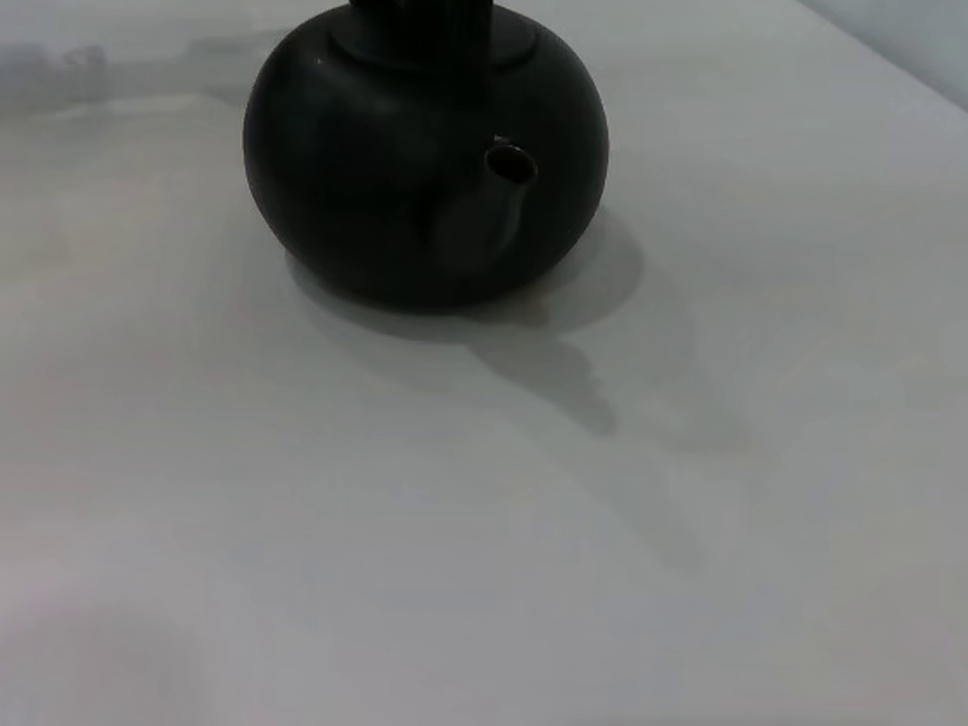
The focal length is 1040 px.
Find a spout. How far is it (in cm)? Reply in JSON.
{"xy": [490, 194], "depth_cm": 28.7}
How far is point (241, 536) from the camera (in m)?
0.282
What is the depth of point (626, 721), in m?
0.243
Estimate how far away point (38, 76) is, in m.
0.501
